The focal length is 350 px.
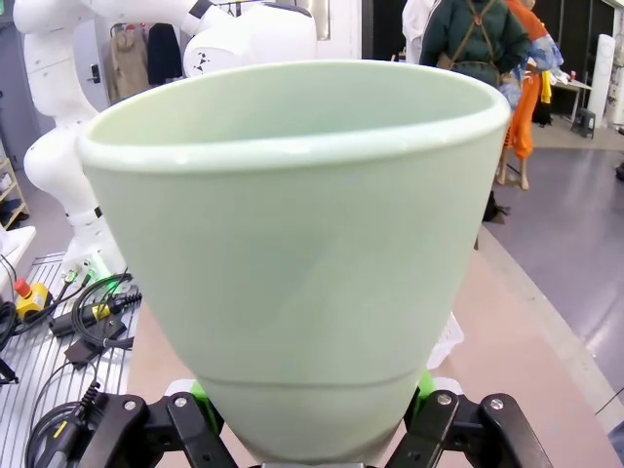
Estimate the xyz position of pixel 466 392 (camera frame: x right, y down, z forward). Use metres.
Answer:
(0.192, 0.183, 0.388)

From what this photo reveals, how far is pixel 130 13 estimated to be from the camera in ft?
1.321

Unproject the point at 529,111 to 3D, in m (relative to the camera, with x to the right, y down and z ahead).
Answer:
(1.663, -1.029, 2.217)

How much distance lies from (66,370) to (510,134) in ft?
9.872

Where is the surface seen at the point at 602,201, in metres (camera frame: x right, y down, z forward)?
(2.652, -0.409, 2.449)

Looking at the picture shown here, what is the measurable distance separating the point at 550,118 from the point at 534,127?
558 mm

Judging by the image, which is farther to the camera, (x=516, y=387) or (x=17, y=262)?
(x=17, y=262)

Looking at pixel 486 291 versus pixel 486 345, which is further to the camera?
pixel 486 291

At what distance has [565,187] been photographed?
261.4 centimetres

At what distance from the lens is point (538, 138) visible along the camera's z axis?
3.551m

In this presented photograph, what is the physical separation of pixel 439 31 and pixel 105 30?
3.241 metres

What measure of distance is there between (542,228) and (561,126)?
3.335m

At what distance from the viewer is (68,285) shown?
0.686m

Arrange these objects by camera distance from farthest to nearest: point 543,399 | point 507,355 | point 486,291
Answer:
point 486,291 → point 507,355 → point 543,399

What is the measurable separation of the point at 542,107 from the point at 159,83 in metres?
4.934

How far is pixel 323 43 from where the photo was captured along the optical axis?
355.2cm

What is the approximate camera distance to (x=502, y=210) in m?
2.277

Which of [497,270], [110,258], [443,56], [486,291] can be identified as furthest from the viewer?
[497,270]

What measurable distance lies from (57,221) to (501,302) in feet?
10.284

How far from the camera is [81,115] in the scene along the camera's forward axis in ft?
1.950

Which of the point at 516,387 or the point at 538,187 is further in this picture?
the point at 538,187

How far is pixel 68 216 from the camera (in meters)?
0.665

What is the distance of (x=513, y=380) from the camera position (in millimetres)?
391
